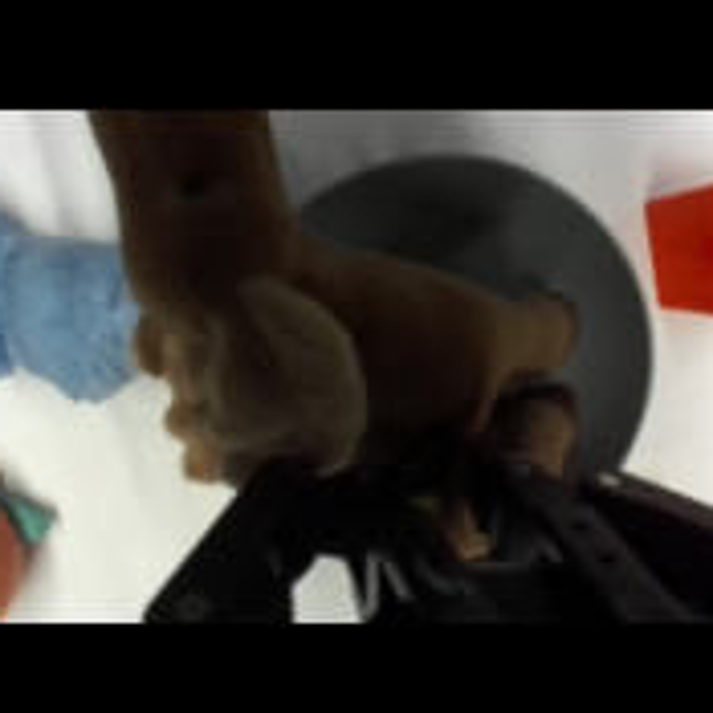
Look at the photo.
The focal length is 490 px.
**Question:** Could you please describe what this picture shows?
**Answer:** A black gripper is close to a brown plush toy over a round dark grey dish, with a fuzzy blue item on the left and a red object on the right, all on a white surface.

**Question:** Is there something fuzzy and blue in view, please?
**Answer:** Yes, there is a fuzzy blue item on the left side.

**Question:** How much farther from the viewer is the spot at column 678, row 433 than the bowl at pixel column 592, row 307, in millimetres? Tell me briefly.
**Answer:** 51 mm.

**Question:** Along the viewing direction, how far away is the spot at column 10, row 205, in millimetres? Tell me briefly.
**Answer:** Looks like 244 mm.

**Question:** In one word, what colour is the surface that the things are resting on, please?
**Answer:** White

